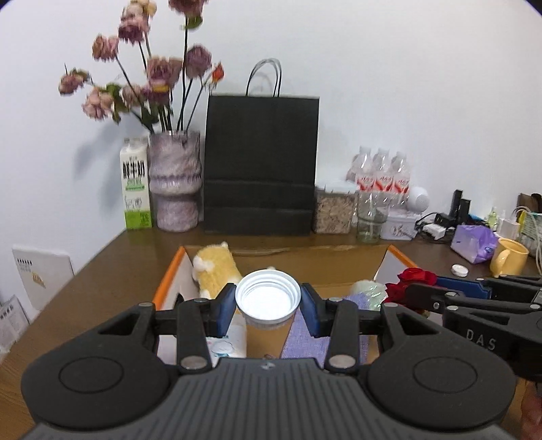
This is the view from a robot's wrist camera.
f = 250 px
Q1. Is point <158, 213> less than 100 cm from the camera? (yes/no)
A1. yes

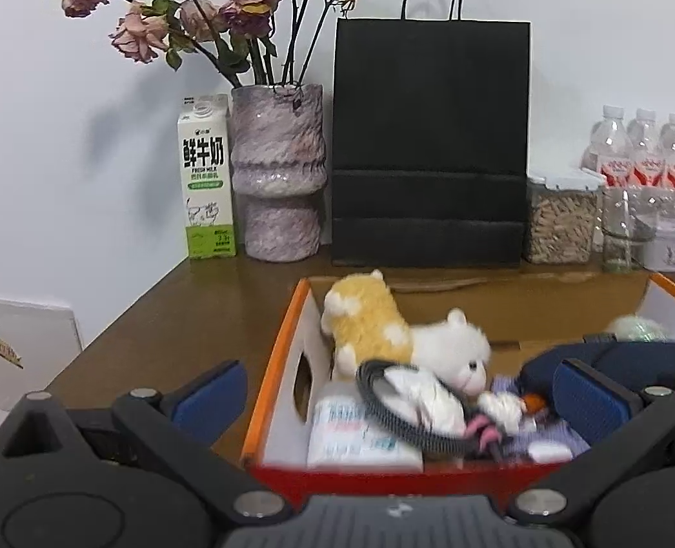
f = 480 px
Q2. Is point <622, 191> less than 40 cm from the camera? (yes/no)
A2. no

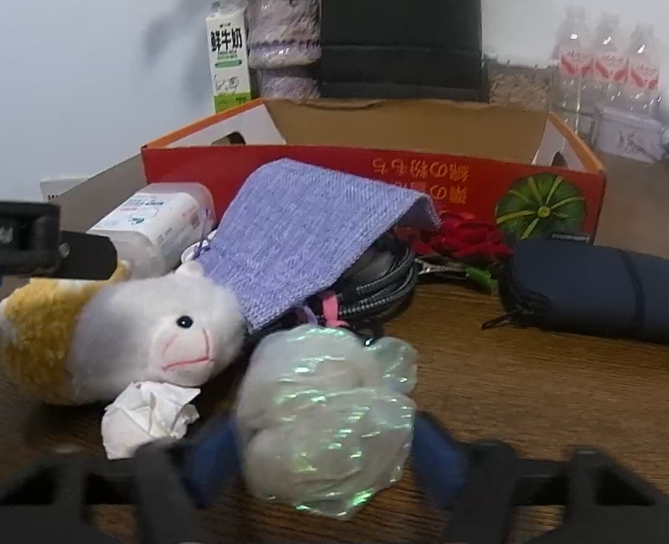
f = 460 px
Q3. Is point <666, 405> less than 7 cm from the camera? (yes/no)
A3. no

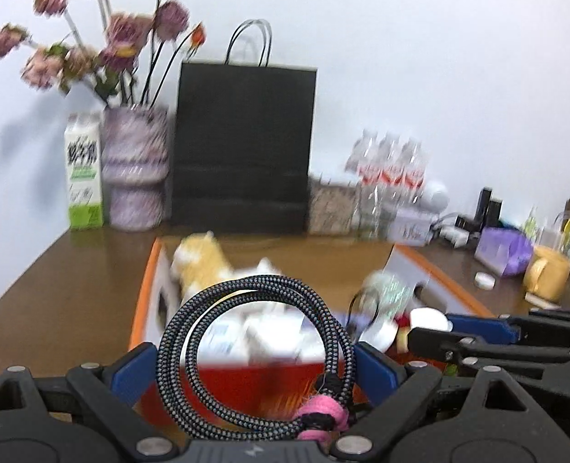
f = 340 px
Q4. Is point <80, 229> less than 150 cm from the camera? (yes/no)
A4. yes

